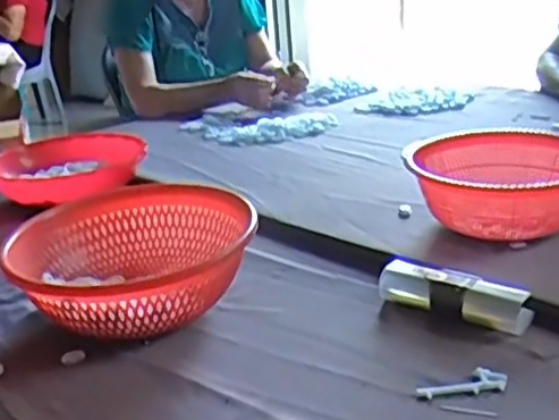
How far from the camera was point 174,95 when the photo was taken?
182.2 centimetres

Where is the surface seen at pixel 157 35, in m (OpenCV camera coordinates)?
(-0.323, -0.460, 1.977)

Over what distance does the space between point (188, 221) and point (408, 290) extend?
0.29 metres

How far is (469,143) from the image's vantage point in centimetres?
101.2

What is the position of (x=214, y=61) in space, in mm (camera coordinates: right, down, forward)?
(-180, -413, 2081)

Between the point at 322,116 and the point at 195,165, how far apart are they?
348mm

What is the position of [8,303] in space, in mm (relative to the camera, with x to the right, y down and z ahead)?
(-315, 109, 877)

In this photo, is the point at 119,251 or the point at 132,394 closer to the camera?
the point at 132,394

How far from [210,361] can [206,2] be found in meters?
1.57

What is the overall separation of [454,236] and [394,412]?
33.8 cm

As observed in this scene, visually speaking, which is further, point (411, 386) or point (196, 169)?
point (196, 169)

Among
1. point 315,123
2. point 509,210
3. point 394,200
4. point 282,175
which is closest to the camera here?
point 509,210

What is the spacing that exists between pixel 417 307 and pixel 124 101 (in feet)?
5.01

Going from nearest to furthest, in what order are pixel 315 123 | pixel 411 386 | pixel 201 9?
pixel 411 386 < pixel 315 123 < pixel 201 9

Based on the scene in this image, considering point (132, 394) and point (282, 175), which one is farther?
point (282, 175)

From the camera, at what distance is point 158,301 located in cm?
70.9

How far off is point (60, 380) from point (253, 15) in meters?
1.67

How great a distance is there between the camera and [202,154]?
140.6 centimetres

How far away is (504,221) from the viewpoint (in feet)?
2.95

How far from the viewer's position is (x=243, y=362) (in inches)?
28.08

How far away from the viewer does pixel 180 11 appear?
205.3 centimetres

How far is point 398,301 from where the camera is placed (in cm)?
79.5

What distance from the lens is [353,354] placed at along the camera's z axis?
2.361ft
